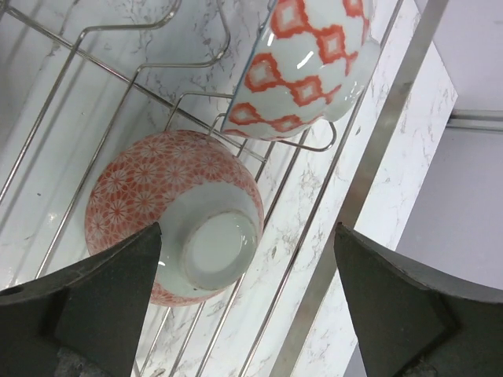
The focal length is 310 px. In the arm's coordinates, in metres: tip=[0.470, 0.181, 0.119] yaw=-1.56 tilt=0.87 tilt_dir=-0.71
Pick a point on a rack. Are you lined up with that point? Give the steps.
Rack: pixel (30, 23)
Spot straight below the gripper: (224, 221)
Offset right in the image ≈ -0.066 m
Offset up in the image ≈ 0.103 m
Image right, in the arm's axes = (cos(yaw), sin(yaw)) = (cos(-1.56), sin(-1.56)) = (0.011, -1.000)
Image up, in the arm's axes = (-sin(yaw), cos(yaw)) = (1.000, 0.011)
Move = offset right · image right + offset up · image up = -0.066 · (0.011, -1.000) + 0.103 · (1.000, 0.011) = (0.102, 0.067) m
Target = tip + move = (0.470, 0.181) + (0.102, 0.067) = (0.572, 0.248) m
Distance to move = √(0.102² + 0.067²) = 0.122 m
Lined up (within 0.02 m)? 0.122 ≥ 0.02, so no
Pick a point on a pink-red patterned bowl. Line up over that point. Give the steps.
Pink-red patterned bowl: pixel (178, 180)
Spot straight below the gripper: (224, 221)
Offset right in the image ≈ -0.018 m
Offset up in the image ≈ 0.022 m
Image right, in the arm's axes = (cos(yaw), sin(yaw)) = (cos(-1.56), sin(-1.56)) = (0.011, -1.000)
Image up, in the arm's axes = (-sin(yaw), cos(yaw)) = (1.000, 0.011)
Move = offset right · image right + offset up · image up = -0.018 · (0.011, -1.000) + 0.022 · (1.000, 0.011) = (0.022, 0.018) m
Target = tip + move = (0.470, 0.181) + (0.022, 0.018) = (0.492, 0.199) m
Distance to move = √(0.022² + 0.018²) = 0.028 m
Already lined up (within 0.02 m)? 0.028 ≥ 0.02, so no
